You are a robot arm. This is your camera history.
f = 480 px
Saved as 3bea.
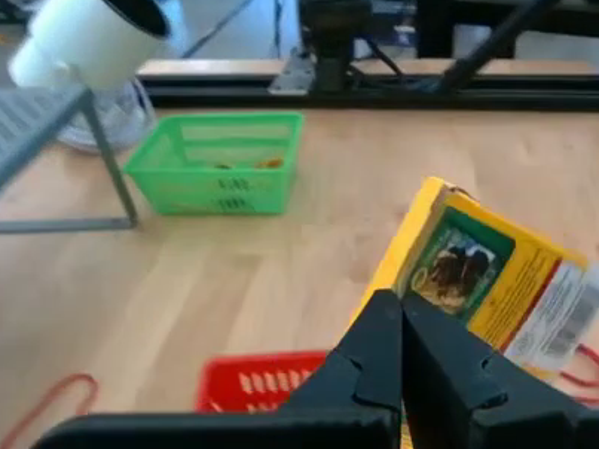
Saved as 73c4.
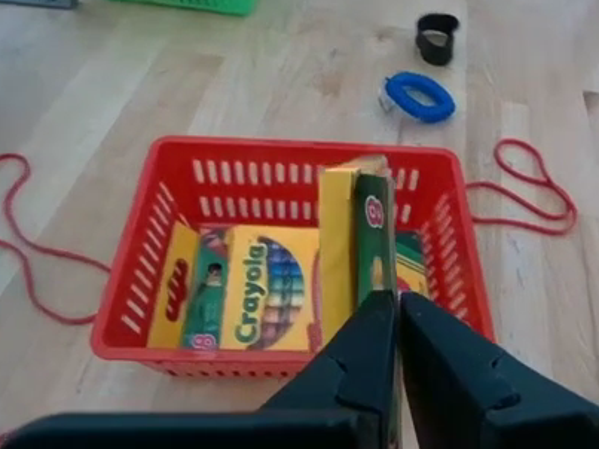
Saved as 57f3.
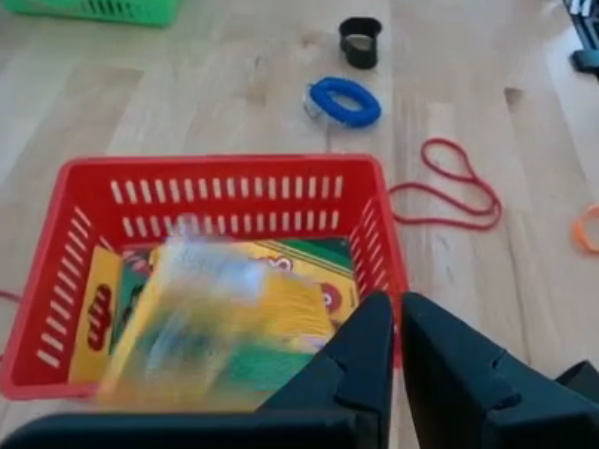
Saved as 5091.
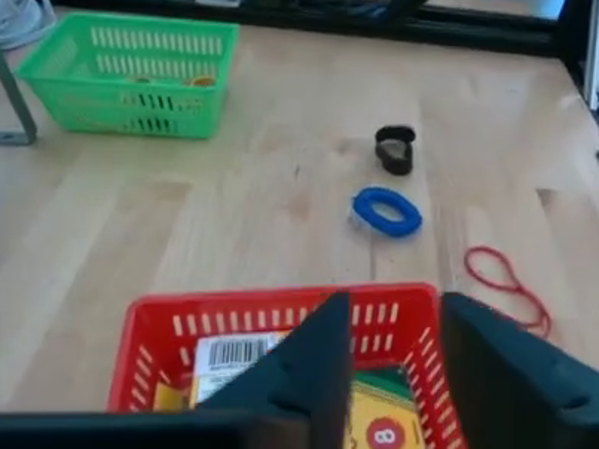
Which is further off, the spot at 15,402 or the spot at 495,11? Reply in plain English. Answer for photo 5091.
Checking the spot at 15,402 against the spot at 495,11, the farther from the camera turns out to be the spot at 495,11.

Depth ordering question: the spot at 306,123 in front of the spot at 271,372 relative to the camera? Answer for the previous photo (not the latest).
Nope

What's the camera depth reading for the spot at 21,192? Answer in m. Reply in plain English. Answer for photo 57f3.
Seen from the camera, the spot at 21,192 lies at a depth of 0.298 metres.

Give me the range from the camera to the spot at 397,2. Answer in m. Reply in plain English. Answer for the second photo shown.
The spot at 397,2 sits 0.428 metres from the camera.

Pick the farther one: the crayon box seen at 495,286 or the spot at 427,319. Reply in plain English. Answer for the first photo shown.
For the crayon box seen at 495,286 versus the spot at 427,319, the deeper object is the crayon box seen at 495,286.

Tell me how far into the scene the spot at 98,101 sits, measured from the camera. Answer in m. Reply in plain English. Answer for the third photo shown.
Measured from the camera, the spot at 98,101 is 0.348 metres away.

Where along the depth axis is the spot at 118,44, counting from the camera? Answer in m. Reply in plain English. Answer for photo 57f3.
The depth of the spot at 118,44 is 0.387 metres.

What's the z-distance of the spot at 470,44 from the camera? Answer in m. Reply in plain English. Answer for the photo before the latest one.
The image puts the spot at 470,44 at a depth of 0.415 metres.

